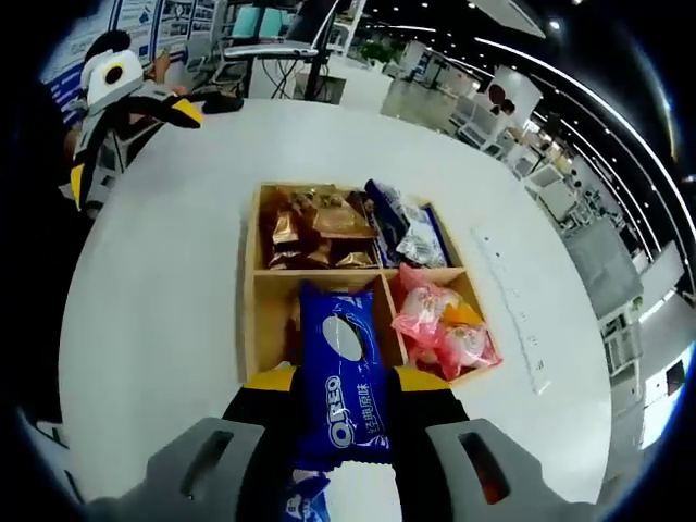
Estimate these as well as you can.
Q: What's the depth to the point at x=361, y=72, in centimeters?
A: 134.4 centimeters
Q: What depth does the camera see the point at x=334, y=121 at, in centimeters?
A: 44.0 centimeters
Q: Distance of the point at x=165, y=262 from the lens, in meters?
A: 0.173 meters
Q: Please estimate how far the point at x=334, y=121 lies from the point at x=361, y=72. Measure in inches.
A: 60.0 inches
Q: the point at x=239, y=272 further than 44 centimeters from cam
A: nope
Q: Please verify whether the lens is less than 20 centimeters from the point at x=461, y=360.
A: yep
